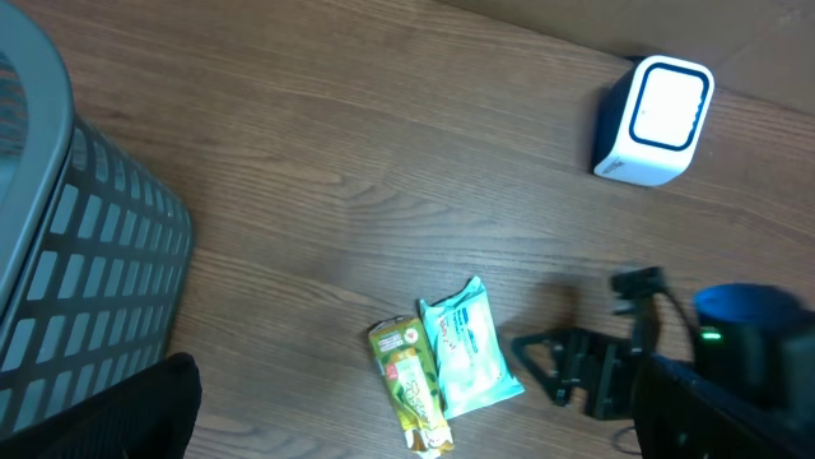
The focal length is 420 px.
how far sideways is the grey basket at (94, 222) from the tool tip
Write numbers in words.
left: eight inches
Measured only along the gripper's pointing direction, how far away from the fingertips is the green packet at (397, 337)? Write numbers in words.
ten inches
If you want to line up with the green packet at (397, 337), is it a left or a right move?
left
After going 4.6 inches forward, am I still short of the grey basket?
yes
